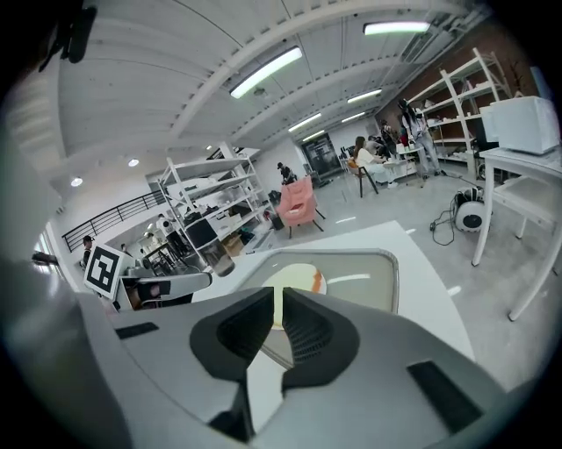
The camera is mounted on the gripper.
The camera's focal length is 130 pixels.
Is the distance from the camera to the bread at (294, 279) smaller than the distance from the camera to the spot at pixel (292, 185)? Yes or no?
Yes
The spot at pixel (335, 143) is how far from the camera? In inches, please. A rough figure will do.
The depth is 193 inches.
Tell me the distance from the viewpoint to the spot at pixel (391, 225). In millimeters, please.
I'd say 299 millimeters.
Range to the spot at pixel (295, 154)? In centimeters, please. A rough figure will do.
Maybe 512 centimeters.
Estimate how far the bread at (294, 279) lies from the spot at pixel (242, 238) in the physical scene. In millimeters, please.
My estimate is 2483 millimeters.
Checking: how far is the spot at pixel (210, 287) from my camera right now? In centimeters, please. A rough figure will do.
Estimated at 43 centimeters.
